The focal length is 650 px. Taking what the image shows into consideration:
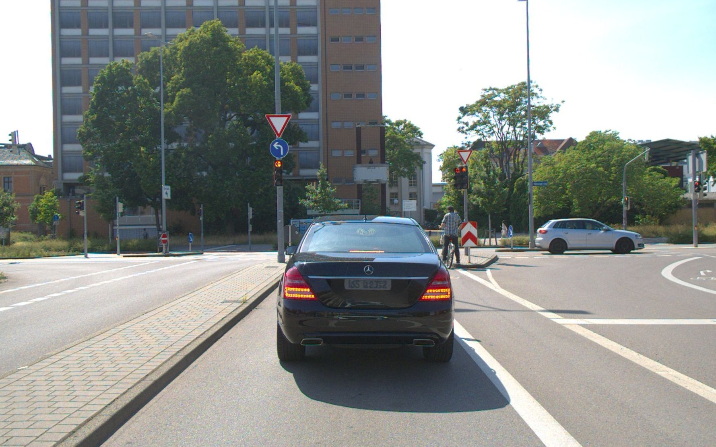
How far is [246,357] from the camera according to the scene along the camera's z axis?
717 centimetres

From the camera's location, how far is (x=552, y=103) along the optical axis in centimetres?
7609

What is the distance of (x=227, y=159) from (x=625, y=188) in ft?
110

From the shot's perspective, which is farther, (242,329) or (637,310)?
(637,310)

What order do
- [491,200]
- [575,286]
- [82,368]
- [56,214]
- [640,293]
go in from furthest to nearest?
[56,214], [491,200], [575,286], [640,293], [82,368]

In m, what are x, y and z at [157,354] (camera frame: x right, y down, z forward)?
(-2.04, 1.28, 6.66)

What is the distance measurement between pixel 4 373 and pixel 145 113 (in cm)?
5340

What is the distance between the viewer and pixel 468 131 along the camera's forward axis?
78250mm

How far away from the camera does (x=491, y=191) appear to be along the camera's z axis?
150ft

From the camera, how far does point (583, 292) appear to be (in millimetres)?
13639

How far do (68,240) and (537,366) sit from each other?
66647 mm

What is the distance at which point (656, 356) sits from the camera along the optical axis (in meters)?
7.24

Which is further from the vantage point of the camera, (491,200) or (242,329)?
(491,200)

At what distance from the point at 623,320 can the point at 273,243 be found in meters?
47.9

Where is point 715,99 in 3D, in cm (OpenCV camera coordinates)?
(3054, -1007, 5500)

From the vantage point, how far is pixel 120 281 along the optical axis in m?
17.0

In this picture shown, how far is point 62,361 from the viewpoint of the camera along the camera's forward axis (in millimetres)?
6352

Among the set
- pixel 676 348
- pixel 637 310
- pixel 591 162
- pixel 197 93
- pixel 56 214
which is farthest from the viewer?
pixel 56 214

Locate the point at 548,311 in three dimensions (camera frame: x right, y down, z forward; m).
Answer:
(3.18, 1.39, 10.80)

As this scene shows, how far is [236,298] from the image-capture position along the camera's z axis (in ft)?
37.1

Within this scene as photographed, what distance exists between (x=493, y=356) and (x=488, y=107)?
73.3 m

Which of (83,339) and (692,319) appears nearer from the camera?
(83,339)

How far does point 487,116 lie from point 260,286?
67317 mm
